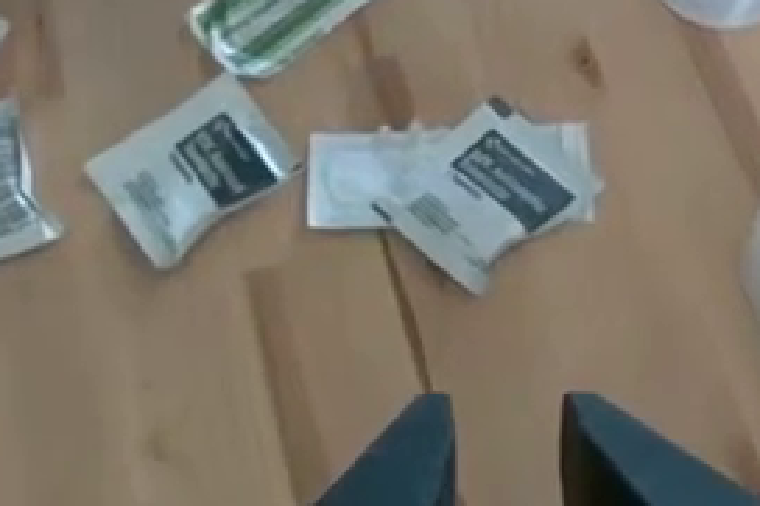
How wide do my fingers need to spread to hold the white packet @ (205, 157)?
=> about 55 mm
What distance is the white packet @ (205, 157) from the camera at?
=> about 294 mm
